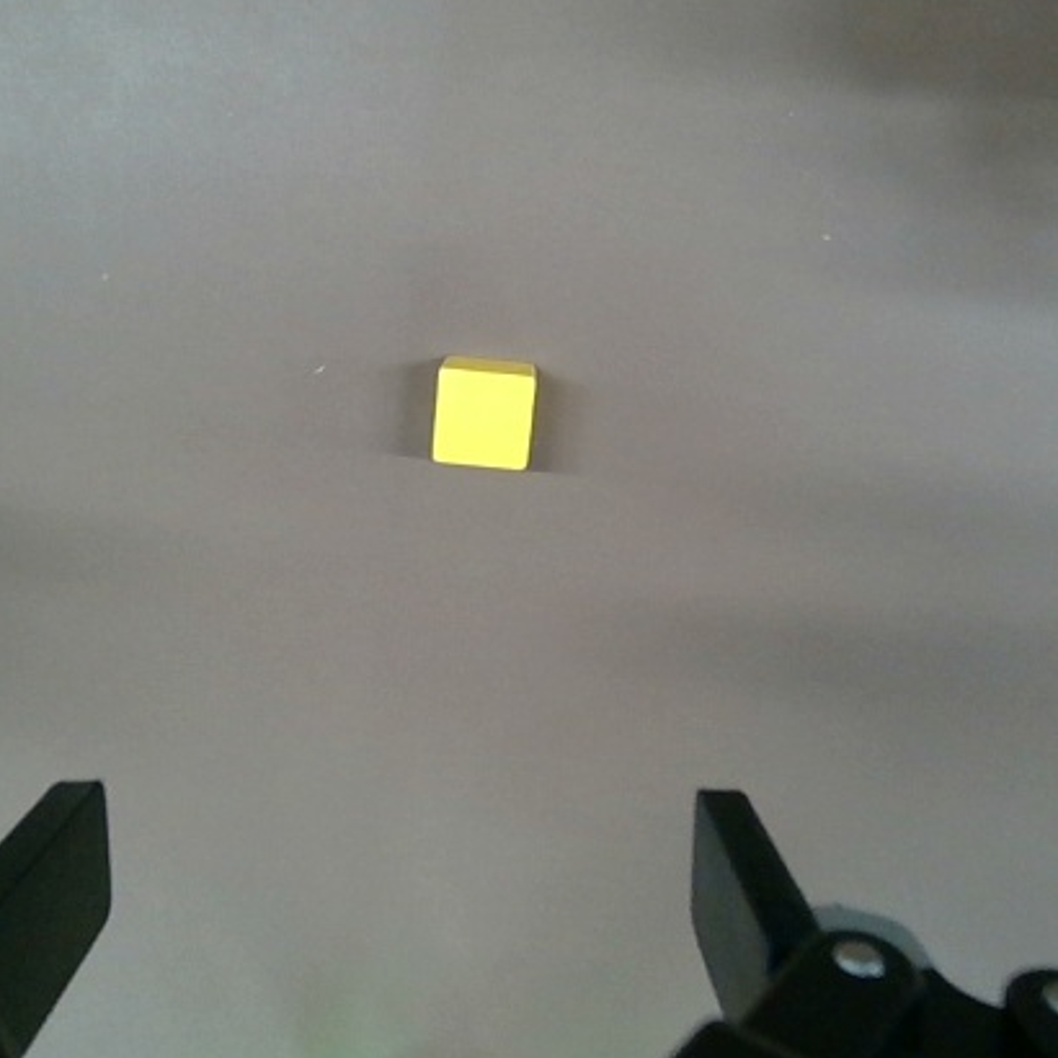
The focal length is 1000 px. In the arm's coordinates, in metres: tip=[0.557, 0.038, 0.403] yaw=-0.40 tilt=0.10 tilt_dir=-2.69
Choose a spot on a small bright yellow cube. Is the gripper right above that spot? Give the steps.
Small bright yellow cube: pixel (483, 396)
Going straight down, the gripper lands at: (496, 430)
Error right in the image ~ -0.006 m
Error up in the image ~ 0.018 m
Image right, in the arm's axes = (cos(yaw), sin(yaw)) = (cos(-0.40), sin(-0.40)) = (0.921, -0.389)
Image up, in the arm's axes = (-sin(yaw), cos(yaw)) = (0.389, 0.921)
Move = error right * image right + error up * image up = -0.006 * (0.921, -0.389) + 0.018 * (0.389, 0.921) = (0.001, 0.019) m
New position = tip + move = (0.557, 0.038) + (0.001, 0.019) = (0.558, 0.057) m
Distance to move = sqrt(0.001**2 + 0.019**2) = 0.019 m
Lined up (within 0.02 m)? 0.019 < 0.02, so yes
